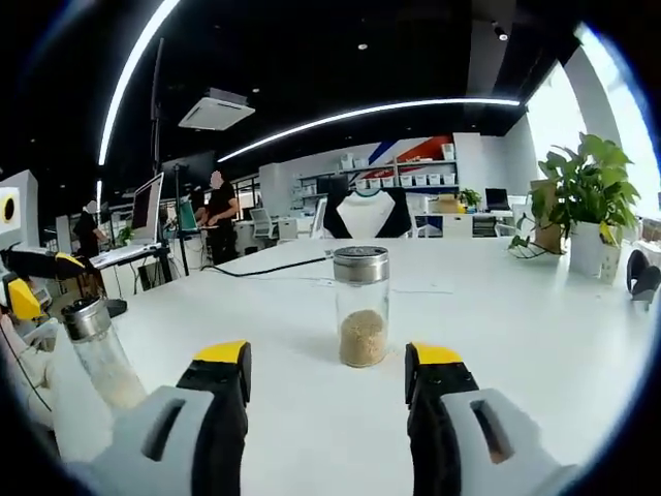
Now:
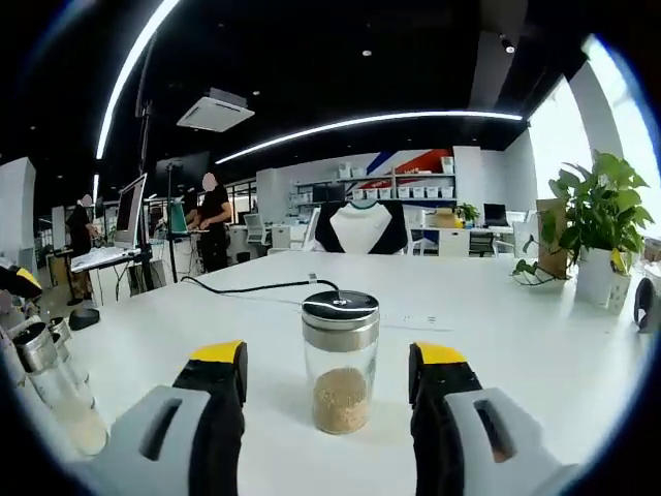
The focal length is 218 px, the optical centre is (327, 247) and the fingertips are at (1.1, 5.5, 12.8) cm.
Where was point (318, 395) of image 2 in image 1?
[345, 330]
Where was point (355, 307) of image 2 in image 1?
[372, 251]
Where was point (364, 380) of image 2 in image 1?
[380, 317]
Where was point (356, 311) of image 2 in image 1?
[372, 254]
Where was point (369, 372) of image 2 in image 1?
[384, 304]
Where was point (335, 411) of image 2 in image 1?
[360, 342]
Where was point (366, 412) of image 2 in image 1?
[385, 346]
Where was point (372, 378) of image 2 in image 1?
[387, 312]
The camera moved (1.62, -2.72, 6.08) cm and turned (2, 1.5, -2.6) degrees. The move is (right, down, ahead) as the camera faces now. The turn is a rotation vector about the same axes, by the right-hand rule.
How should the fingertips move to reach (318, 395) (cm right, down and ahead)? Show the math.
Match in image 1: (345, 330)
Lens distortion: too large to triangulate
Estimated depth ≈ 14.3 cm
Right of the camera ≈ -0.7 cm
Down from the camera ≈ 11.6 cm
From the fingertips = (right, down, depth) − fingertips = (-0.7, 11.6, 14.3) − (1.1, 5.5, 12.8) = (-1.8, 6.1, 1.5) cm
Would closing now pinch that exact spot? no
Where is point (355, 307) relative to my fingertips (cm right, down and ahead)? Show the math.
Match in image 1: (372, 251)
Lens distortion: small
With the camera's turn undone = (372, 251) rotated by (-2, -1.5, 2.6) degrees = (366, 260)
Shift in y = 260 − 307 = -47 px
Pixels from centre = 260 − 247 = 13 px
Depth = (focal length × move down − pixels from centre × move ahead) ÷ shift = (218 × (-2.72) − 13 × 6.08) ÷ (-47) = (-592.96 − 79.04) ÷ (-47) = -672 ÷ (-47) = 14.3 cm
Right of the camera = (x − centre x) × depth ÷ focal length = (355 − 327) × 14.3 ÷ 218 = 1.8 cm
Down from the camera = (y − centre y) × depth ÷ focal length = (307 − 247) × 14.3 ÷ 218 = 3.9 cm
From the fingertips = (right, down, depth) − fingertips = (1.8, 3.9, 14.3) − (1.1, 5.5, 12.8) = (0.7, -1.6, 1.5) cm
Would closing now pinch that exact spot? no
